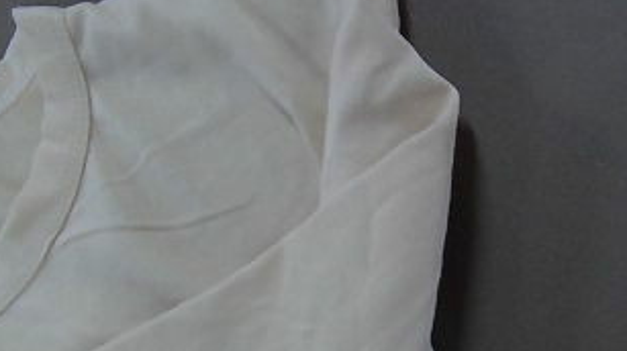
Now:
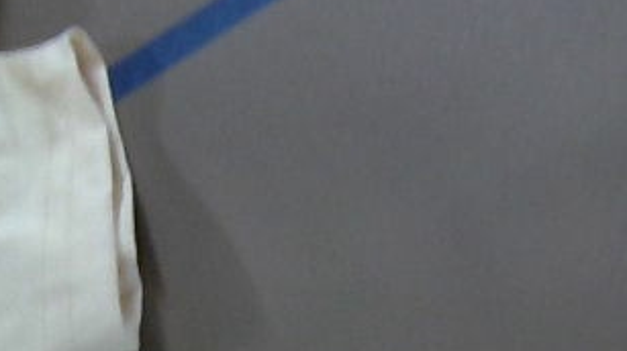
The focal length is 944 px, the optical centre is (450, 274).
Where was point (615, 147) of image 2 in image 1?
out of view
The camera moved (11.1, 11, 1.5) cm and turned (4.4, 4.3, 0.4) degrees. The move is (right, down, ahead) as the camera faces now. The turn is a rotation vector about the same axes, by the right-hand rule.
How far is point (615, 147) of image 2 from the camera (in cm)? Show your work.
Match in image 1: out of view, so can't triangulate
Depth by eye ≈ 21.6 cm
